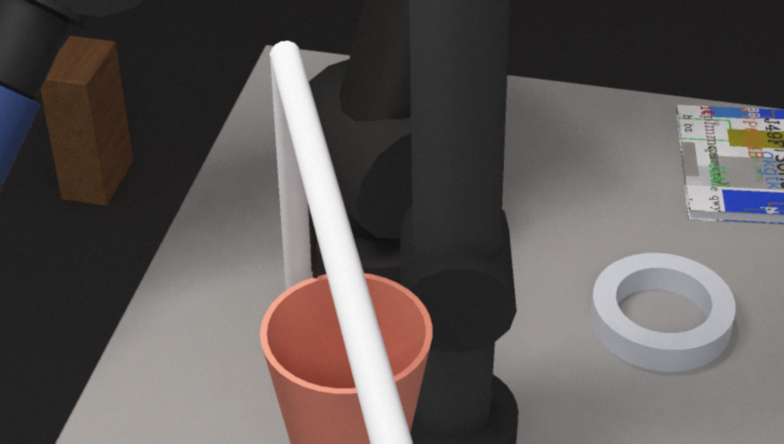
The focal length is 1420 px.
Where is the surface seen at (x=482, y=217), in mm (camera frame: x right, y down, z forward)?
(56, -3, 884)

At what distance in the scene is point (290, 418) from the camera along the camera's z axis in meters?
0.660

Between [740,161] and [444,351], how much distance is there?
0.459 meters

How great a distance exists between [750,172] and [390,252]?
351 millimetres

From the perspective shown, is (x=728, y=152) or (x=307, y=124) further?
(x=728, y=152)

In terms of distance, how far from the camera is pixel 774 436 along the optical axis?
105.5cm

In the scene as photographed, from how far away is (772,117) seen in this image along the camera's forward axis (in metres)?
1.341

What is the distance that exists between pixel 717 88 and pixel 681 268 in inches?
75.60

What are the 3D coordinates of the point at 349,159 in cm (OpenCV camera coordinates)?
(-3.3, -4.8, 110.1)

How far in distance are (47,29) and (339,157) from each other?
10.08 inches

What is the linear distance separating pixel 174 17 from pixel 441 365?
237.8cm

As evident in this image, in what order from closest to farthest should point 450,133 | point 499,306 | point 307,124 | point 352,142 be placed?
point 307,124, point 450,133, point 499,306, point 352,142

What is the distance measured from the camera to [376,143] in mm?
1089

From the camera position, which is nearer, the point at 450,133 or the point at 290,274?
the point at 290,274

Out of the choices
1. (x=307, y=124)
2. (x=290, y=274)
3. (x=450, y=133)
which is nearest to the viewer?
(x=307, y=124)

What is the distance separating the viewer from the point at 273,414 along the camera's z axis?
1072mm

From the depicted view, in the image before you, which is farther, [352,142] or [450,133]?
[352,142]

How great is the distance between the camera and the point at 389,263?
1.152 metres

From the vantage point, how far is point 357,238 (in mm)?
1173

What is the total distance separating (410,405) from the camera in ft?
2.159

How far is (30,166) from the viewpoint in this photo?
2798 millimetres

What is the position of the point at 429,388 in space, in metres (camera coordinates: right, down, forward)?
(0.026, 0.115, 0.984)

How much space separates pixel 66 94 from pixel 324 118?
151.6cm
